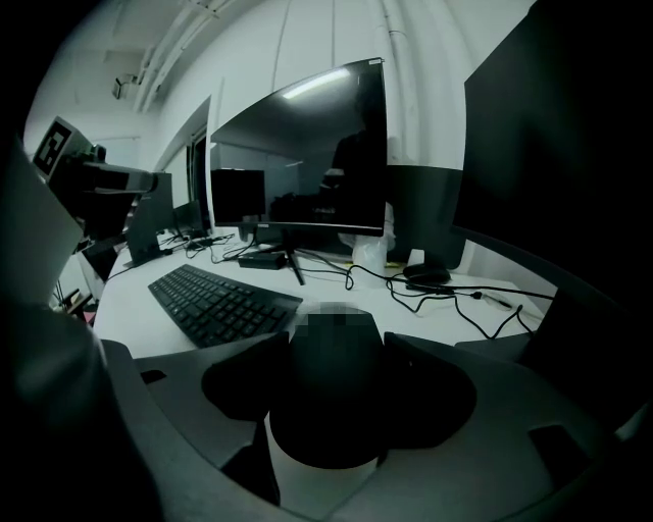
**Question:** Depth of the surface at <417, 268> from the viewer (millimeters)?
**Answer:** 328

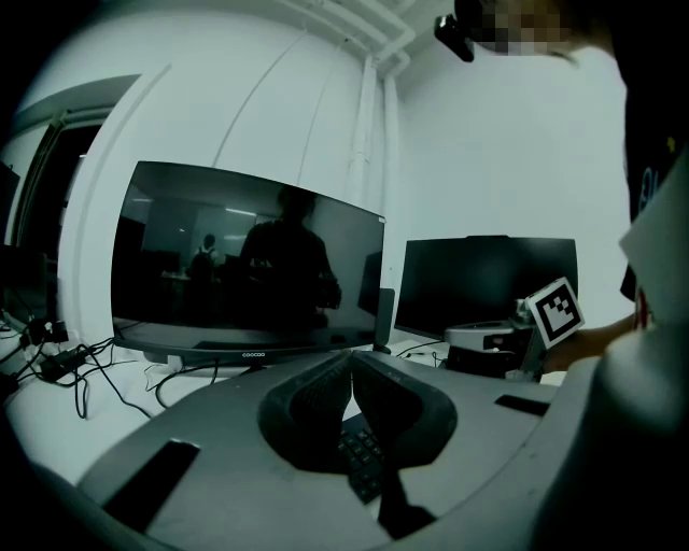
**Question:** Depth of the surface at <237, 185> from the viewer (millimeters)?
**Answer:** 255

